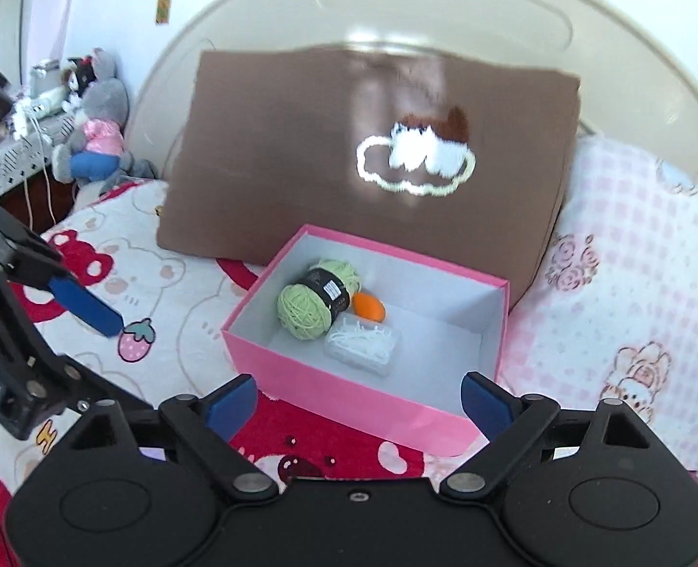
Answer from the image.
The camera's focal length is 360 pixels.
Query: Out of the pale rounded headboard at (459, 15) and the grey plush toy at (95, 126), which one is the farther away?
Result: The grey plush toy.
Query: Please give distance of the yarn ball at (309, 311) from the pale rounded headboard at (459, 15). Report lengths in cm.
Result: 47.3 centimetres.
Query: Of the yarn ball at (309, 311) and the pink box at (352, 388), which one is farther from the camera?
Result: The yarn ball.
Query: Which of the brown pillow at (289, 155) and point (235, 261) is the camera farther from?
Result: Point (235, 261).
Query: What's the camera depth reading for point (644, 387), in cm?
Result: 33.6 centimetres.
